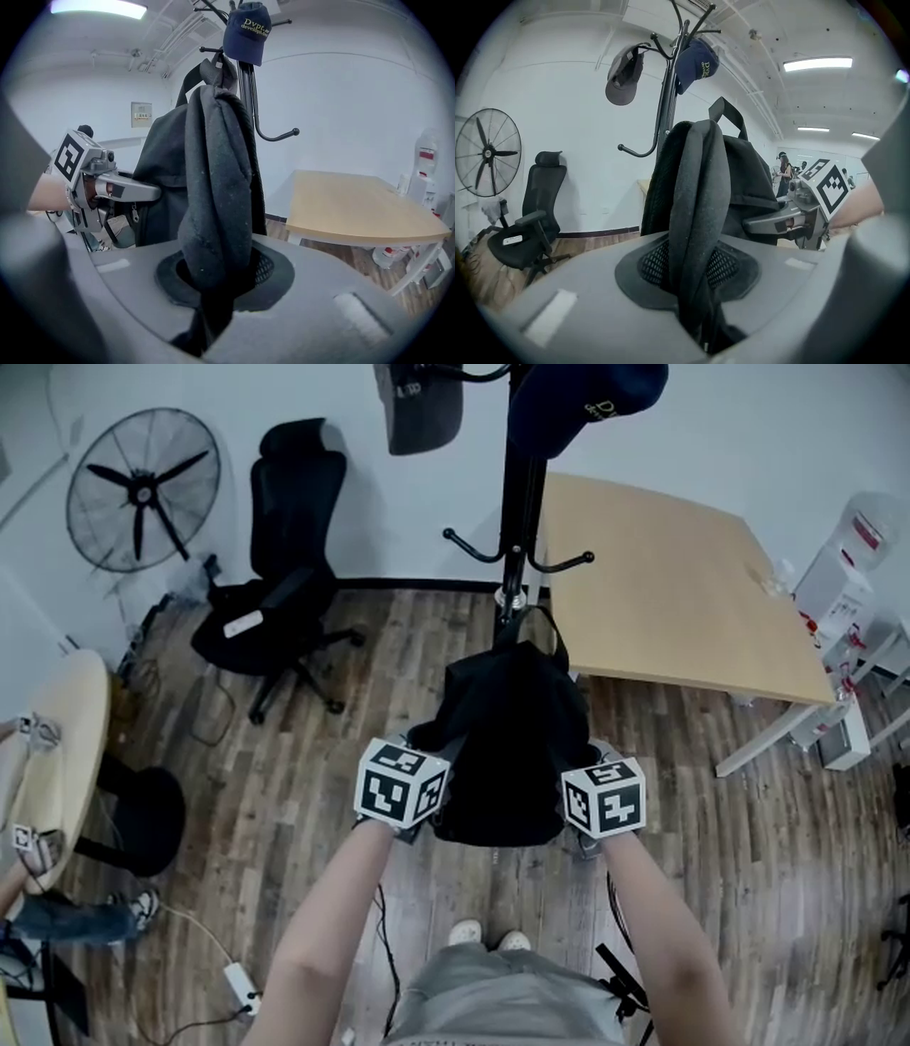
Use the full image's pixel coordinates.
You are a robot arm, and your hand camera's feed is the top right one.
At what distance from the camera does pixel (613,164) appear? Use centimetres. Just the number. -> 107.0
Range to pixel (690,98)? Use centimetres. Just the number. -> 142.3
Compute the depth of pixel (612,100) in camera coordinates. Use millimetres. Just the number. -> 263
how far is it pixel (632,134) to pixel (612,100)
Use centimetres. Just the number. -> 96.3
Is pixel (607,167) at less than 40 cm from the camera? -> no
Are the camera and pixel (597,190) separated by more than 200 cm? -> no
